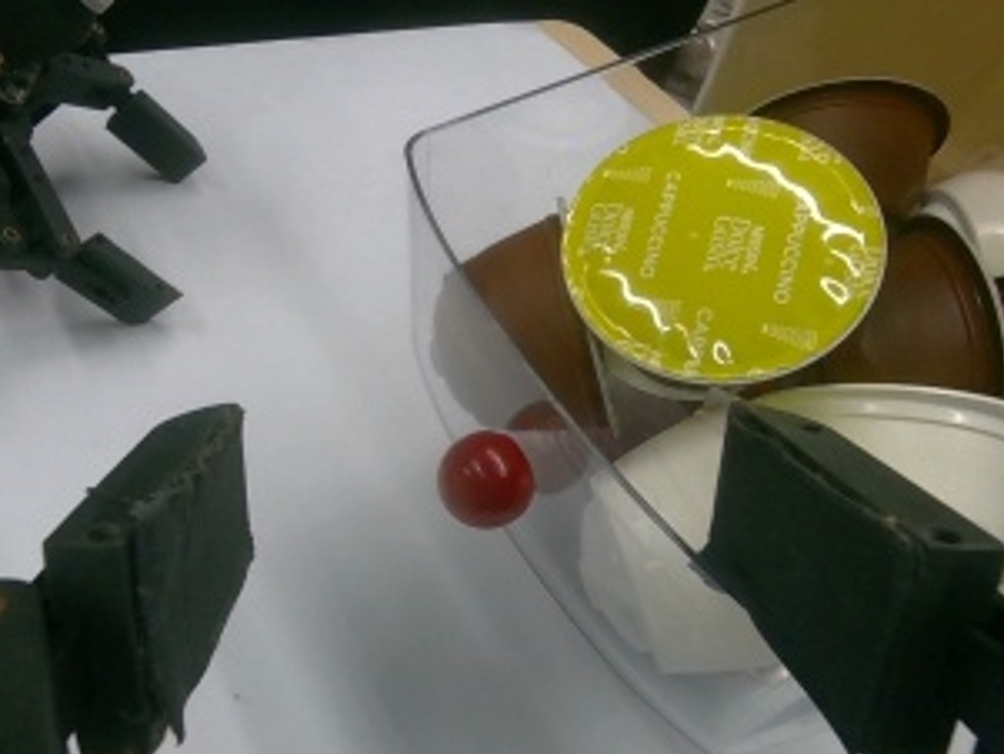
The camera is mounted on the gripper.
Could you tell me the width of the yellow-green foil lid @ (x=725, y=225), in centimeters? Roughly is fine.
5

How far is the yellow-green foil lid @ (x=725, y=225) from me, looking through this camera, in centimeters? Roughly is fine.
13

